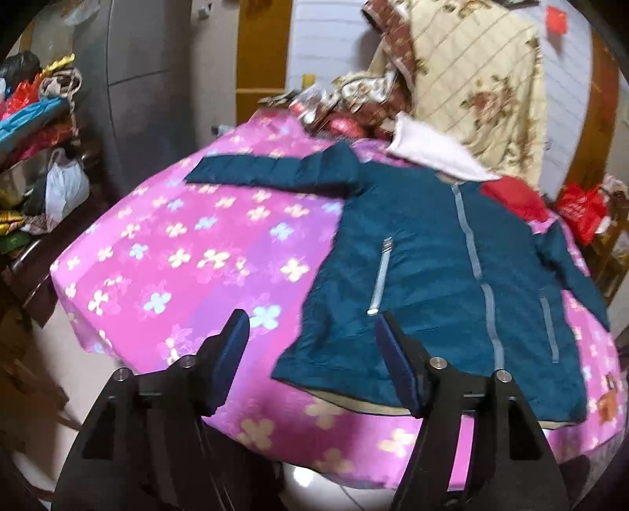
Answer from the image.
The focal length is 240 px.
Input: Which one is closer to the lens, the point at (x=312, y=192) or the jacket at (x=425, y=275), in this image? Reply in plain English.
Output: Looks like the jacket at (x=425, y=275).
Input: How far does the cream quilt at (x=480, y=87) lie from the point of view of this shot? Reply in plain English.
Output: About 68.4 cm.
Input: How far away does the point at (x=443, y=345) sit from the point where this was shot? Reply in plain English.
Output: Roughly 23.5 cm from the viewpoint.
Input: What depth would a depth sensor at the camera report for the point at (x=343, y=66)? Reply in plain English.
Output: Somewhere near 96.3 cm.
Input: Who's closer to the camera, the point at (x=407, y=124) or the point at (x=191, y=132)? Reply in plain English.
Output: I'd say the point at (x=407, y=124).
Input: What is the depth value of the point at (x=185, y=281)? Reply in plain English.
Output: I'd say 31.4 cm.
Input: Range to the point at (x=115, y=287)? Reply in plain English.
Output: Around 28.4 cm.
